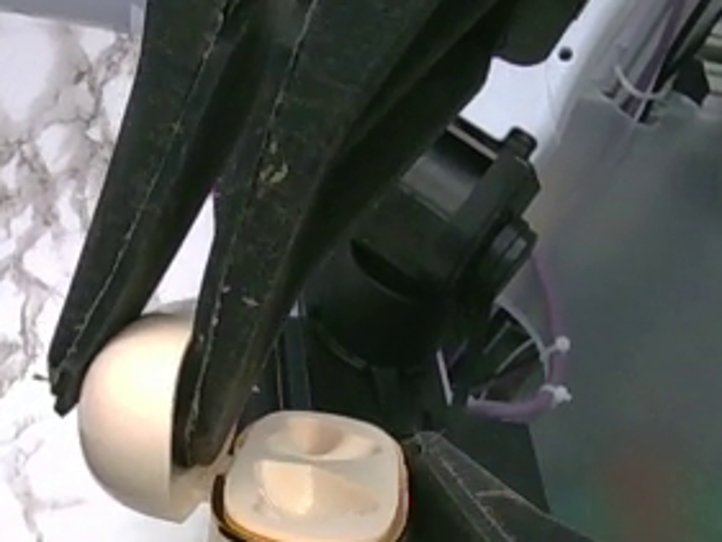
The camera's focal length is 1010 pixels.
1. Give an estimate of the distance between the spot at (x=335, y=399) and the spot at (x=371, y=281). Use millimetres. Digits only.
63
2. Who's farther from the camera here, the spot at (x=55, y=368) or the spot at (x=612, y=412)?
spot at (x=612, y=412)
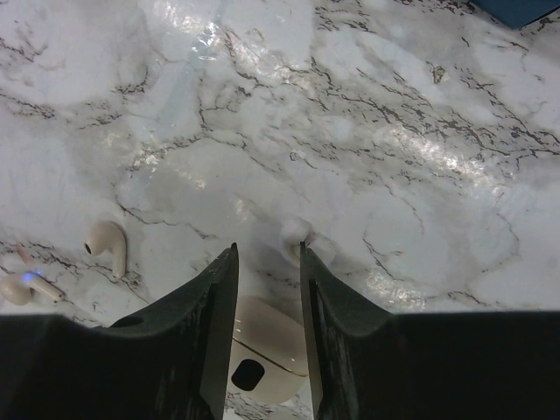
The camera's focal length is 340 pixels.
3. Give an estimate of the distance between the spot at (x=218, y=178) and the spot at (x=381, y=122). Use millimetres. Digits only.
80
